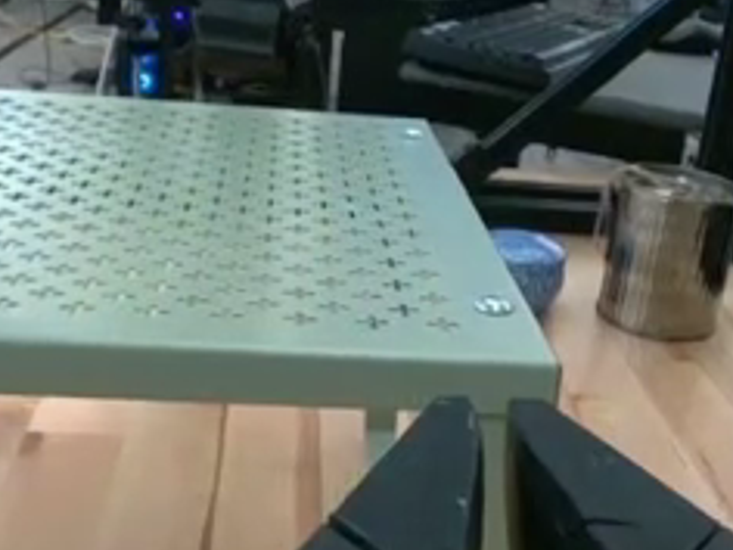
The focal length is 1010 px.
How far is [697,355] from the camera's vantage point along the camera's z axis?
1.555ft

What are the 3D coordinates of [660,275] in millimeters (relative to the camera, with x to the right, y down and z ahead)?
(147, 0, 497)

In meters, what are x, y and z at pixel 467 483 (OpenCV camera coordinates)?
(0.008, 0.017, 0.083)

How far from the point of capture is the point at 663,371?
456 millimetres

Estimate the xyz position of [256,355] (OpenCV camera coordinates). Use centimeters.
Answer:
(-2.3, 1.7, 21.2)

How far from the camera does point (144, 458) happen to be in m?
0.38

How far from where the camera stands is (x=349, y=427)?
403 millimetres

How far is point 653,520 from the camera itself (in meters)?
0.07

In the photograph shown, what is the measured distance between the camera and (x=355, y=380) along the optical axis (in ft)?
0.70

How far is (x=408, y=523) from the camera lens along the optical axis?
0.246ft

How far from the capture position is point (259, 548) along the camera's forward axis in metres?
0.34

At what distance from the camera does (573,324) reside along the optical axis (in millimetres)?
492
